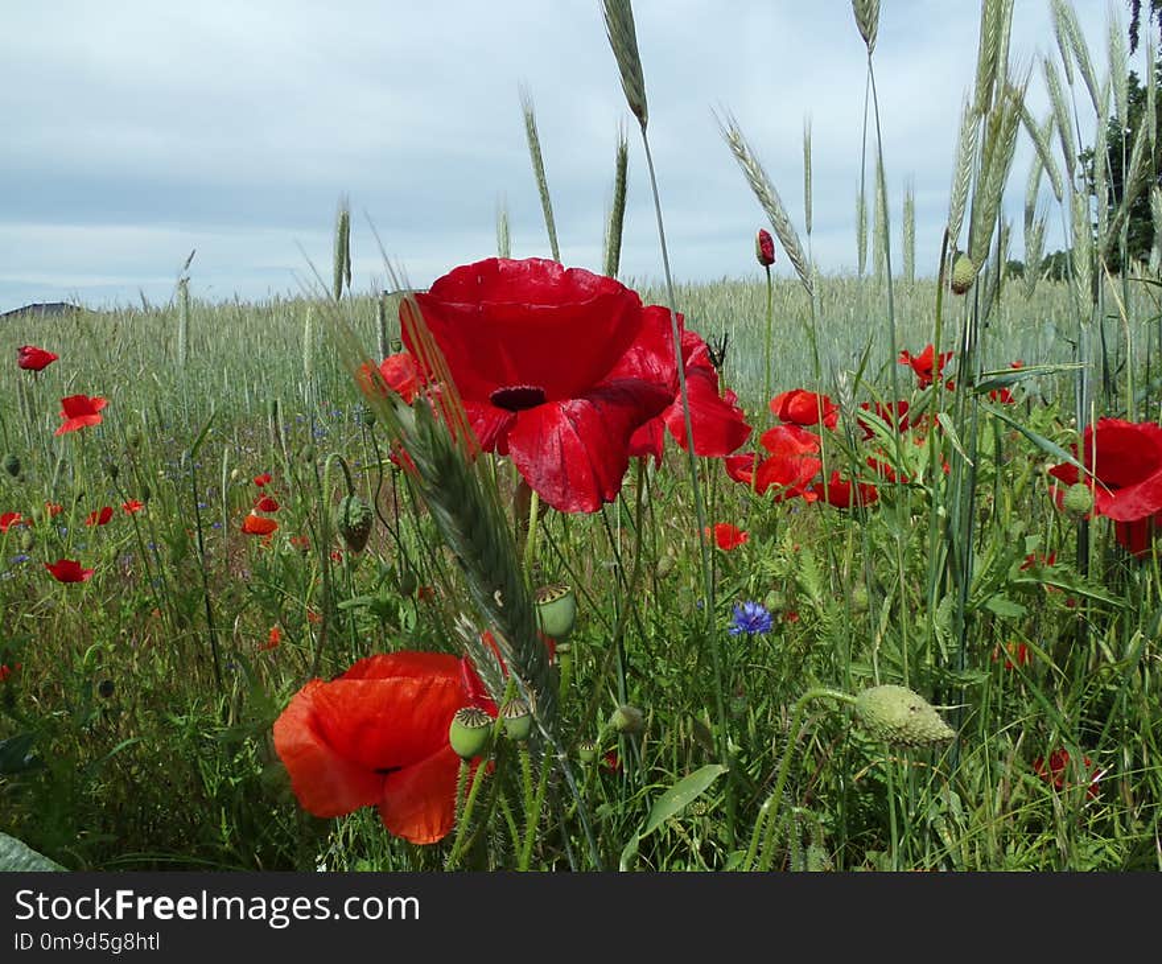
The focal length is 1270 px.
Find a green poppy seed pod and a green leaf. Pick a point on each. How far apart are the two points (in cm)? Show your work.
Green poppy seed pod: pixel (901, 716), depth: about 29.9 cm
Green leaf: pixel (682, 795), depth: about 32.9 cm
Difference in the image plane: about 5.6 cm
Depth difference = 32.9 - 29.9 = 3.0 cm
Distance = sqrt(difference in the image plane^2 + depth difference^2) = sqrt(5.6^2 + 3.0^2) = 6.4 cm
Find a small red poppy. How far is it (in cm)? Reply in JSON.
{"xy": [378, 741], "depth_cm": 33.1}
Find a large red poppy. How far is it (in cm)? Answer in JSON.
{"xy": [552, 369], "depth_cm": 35.7}
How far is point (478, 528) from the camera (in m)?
0.27
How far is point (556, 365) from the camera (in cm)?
35.6
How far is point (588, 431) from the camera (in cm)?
33.7
